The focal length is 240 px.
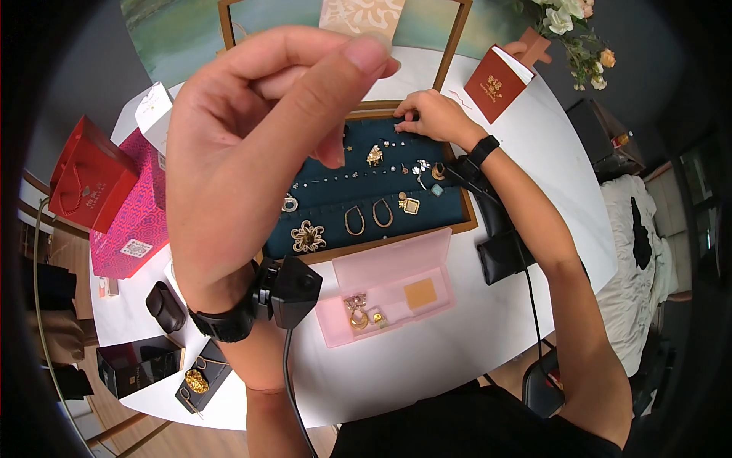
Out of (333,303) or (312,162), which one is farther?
(312,162)

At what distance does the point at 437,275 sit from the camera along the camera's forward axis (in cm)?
37.5

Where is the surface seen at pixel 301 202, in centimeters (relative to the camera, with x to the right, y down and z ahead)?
(-11.5, -5.1, 34.2)

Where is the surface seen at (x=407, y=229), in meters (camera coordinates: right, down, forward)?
(0.047, -0.012, 0.371)

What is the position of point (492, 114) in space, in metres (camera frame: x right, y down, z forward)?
(0.274, -0.289, 0.456)

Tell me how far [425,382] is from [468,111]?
579mm

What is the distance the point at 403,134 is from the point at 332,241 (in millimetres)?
230

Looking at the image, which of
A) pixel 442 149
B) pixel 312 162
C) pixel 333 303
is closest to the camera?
pixel 333 303

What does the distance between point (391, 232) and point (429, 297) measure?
0.533 ft

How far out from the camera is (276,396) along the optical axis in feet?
0.706

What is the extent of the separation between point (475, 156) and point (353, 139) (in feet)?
0.670

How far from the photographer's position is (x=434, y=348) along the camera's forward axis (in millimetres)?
348

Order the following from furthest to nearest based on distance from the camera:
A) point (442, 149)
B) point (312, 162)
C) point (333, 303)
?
point (442, 149) → point (312, 162) → point (333, 303)

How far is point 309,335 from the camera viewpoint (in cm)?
32.5

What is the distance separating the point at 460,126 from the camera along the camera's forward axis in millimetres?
296

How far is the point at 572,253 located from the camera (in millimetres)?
251

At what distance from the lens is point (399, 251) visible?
356 millimetres

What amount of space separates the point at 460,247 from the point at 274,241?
0.304m

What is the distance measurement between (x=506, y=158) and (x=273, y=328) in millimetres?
364

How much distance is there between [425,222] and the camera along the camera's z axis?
0.381 metres

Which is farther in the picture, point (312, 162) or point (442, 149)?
point (442, 149)

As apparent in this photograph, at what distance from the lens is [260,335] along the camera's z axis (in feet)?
0.565
